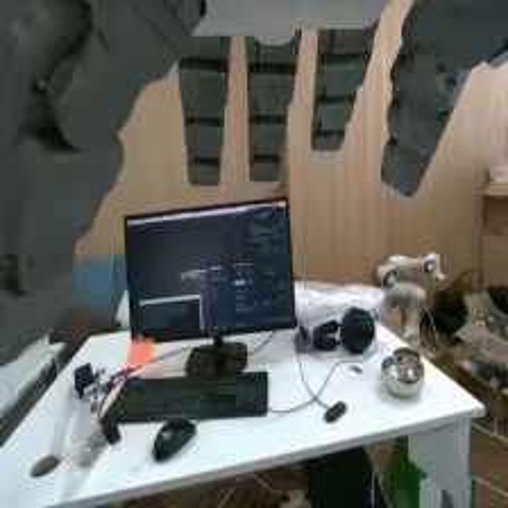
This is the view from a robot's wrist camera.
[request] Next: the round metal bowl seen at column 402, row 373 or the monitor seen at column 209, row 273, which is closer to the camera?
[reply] The closer one is the round metal bowl.
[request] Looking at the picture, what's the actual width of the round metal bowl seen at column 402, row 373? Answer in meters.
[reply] That'd be about 0.101 m.
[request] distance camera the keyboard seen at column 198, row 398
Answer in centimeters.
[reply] It's about 86.8 cm away.
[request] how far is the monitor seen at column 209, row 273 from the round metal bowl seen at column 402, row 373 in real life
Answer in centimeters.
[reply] roughly 60.9 cm
